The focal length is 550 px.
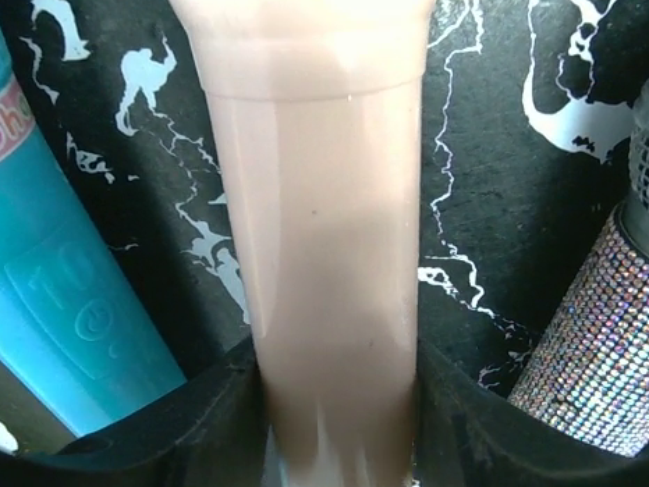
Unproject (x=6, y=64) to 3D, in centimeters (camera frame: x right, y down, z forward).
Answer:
(-5.5, -3.1, 9.9)

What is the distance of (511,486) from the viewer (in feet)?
0.19

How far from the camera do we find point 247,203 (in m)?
0.10

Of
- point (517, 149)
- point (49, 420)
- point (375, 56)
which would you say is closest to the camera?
point (375, 56)

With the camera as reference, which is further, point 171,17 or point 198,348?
point 198,348

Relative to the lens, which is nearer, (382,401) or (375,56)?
(375,56)

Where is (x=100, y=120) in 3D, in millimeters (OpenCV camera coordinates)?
(-50, -27, 126)

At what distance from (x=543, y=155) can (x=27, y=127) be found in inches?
4.47

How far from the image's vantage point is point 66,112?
0.407ft

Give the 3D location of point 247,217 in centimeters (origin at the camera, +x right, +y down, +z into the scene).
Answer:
(-1.4, -0.4, 9.9)

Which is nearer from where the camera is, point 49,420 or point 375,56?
point 375,56

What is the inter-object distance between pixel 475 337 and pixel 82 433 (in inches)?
4.64

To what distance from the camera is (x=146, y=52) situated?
0.12 m

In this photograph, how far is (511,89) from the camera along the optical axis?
0.12 metres

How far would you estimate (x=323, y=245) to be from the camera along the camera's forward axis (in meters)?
0.10

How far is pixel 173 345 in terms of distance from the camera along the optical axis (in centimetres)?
16.9

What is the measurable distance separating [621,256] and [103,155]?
12.1cm

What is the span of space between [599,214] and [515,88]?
47mm

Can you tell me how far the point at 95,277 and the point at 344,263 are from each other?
6.2 centimetres

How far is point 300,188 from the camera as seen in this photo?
9.0 cm

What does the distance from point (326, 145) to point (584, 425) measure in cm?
10.8

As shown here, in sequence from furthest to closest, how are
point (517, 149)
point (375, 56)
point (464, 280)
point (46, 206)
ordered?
1. point (464, 280)
2. point (517, 149)
3. point (46, 206)
4. point (375, 56)

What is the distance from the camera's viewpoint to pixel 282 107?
84 millimetres
